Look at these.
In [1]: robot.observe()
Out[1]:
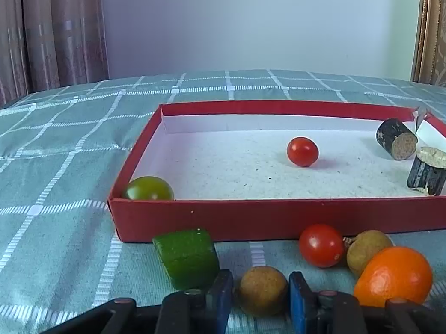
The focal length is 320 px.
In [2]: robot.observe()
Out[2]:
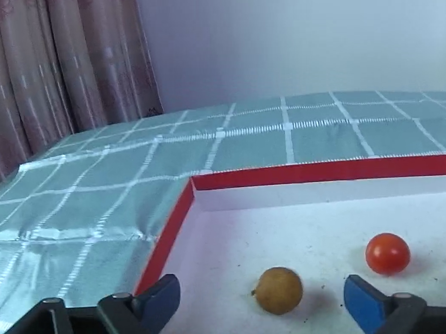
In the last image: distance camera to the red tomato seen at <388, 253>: 17.4 centimetres
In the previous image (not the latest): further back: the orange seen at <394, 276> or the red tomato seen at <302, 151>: the red tomato
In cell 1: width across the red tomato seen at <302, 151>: 2.8 centimetres
